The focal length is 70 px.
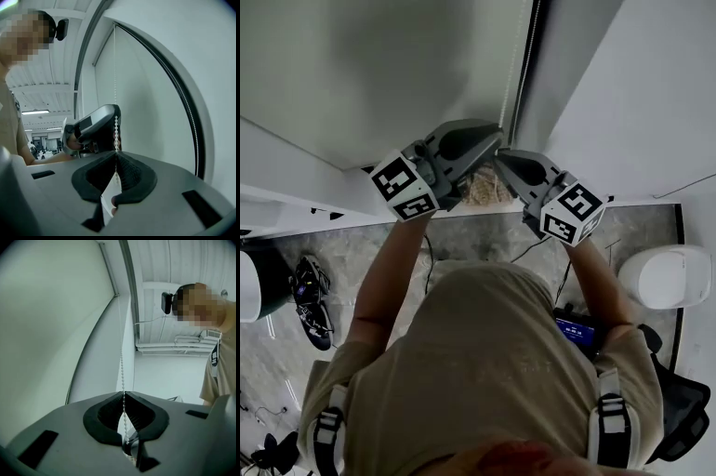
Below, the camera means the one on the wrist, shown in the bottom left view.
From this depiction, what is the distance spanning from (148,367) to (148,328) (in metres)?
1.046

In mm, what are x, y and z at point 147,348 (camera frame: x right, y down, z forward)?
(762, -245, 1689)

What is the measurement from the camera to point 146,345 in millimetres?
1590

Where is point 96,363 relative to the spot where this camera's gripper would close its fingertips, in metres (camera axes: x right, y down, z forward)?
(-0.112, -0.029, 0.198)

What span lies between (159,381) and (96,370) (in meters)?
1.748

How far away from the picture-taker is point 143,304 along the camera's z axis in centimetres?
96.9

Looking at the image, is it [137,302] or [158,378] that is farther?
[158,378]

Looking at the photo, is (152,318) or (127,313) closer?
(127,313)

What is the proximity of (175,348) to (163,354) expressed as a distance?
390mm

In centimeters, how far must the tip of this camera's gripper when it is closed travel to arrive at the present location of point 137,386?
168.6

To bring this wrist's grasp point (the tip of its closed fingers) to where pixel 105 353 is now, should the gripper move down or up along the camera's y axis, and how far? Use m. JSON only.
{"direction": "up", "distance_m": 0.076}

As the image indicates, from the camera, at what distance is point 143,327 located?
1389mm

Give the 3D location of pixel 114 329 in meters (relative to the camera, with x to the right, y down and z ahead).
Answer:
(-0.024, -0.165, 0.396)

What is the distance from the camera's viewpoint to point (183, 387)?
1269 millimetres

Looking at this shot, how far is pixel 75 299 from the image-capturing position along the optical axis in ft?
0.780

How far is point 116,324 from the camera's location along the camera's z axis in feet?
1.377

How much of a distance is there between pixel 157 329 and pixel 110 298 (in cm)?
141.9

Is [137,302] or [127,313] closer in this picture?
[127,313]

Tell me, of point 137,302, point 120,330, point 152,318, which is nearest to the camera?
point 120,330

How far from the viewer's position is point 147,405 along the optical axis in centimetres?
5.9

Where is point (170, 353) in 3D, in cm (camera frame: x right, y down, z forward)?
(153.7, -13.0, 173.9)

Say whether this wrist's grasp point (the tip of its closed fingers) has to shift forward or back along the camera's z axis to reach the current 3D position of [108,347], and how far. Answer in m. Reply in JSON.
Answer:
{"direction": "forward", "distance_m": 0.227}

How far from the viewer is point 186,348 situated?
1.385m

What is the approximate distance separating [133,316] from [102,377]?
1552 millimetres

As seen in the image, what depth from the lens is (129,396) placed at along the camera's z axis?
8.4 centimetres

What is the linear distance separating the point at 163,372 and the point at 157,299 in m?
1.687

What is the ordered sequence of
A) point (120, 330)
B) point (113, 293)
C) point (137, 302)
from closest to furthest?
point (120, 330) < point (113, 293) < point (137, 302)
